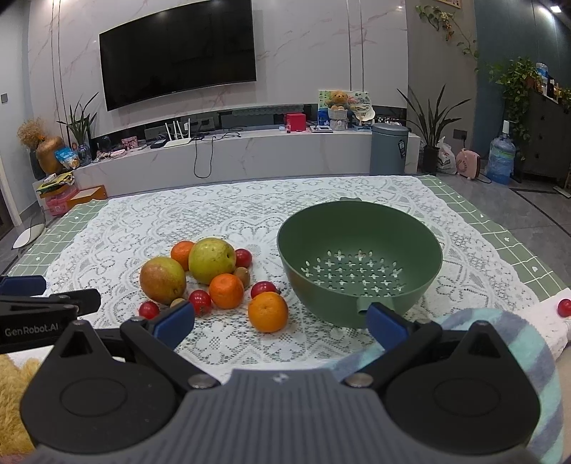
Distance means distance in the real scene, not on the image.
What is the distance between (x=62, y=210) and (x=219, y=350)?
228.3 cm

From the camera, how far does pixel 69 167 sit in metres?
1.720

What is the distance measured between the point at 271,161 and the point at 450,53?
73.32 inches

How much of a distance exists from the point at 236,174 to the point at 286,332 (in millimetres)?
1686

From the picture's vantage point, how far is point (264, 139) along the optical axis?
1730 mm

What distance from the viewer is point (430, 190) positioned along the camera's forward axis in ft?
2.018

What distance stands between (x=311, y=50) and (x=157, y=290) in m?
1.974

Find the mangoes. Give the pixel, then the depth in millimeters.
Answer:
[163,280], 313 millimeters

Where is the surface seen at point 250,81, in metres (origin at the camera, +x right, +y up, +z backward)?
(-0.218, 1.123, -1.647)

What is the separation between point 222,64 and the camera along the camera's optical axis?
1.562m

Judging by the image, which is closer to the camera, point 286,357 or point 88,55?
point 286,357

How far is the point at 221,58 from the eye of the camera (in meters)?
1.536

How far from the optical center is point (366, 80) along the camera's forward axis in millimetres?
1719

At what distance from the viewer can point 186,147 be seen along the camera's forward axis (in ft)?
5.643

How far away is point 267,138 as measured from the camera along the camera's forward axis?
1.727 m

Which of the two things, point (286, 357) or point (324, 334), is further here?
point (324, 334)

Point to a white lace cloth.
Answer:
[228, 221]

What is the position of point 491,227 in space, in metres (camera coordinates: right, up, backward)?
(0.460, 0.027, -0.453)

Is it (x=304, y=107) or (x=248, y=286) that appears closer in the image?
(x=248, y=286)

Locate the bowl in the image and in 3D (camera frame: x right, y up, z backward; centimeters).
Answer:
(351, 262), at (10.6, -3.3, -39.6)
